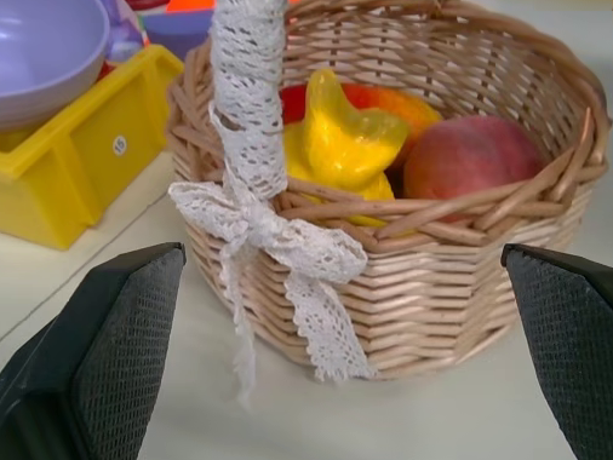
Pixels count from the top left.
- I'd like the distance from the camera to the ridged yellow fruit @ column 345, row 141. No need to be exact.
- 0.19 metres
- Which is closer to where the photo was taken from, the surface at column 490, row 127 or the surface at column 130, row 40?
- the surface at column 490, row 127
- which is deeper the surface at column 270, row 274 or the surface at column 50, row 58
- the surface at column 50, row 58
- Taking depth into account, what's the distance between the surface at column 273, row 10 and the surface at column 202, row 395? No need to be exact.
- 0.17 metres
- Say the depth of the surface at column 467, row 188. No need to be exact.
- 0.22 metres
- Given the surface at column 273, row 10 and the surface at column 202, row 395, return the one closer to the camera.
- the surface at column 273, row 10
